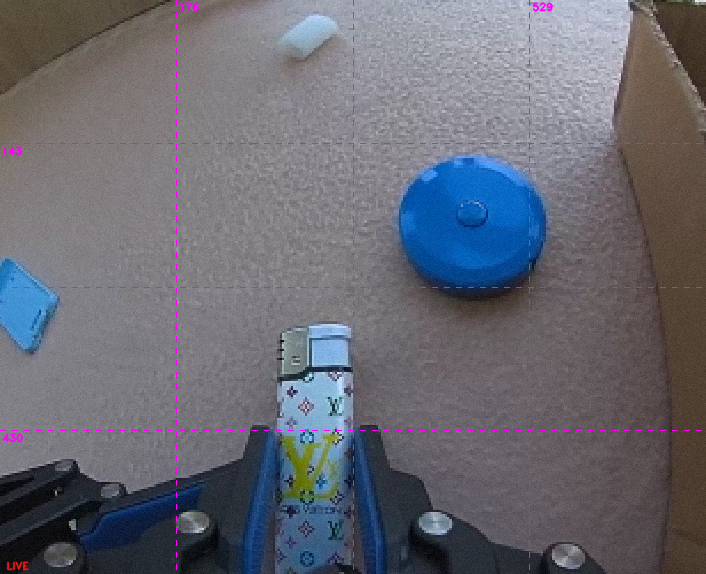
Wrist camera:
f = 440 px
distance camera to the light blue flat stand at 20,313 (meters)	0.202
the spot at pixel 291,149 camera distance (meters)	0.188
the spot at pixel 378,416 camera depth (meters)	0.135
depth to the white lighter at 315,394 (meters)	0.121
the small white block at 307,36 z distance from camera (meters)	0.207
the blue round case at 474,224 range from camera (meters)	0.137
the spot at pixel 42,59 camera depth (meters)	0.366
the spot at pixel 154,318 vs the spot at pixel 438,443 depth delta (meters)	0.048
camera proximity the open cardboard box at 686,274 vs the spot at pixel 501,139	open cardboard box at 686,274
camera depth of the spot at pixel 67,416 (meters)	0.170
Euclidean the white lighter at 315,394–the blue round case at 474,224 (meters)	0.073
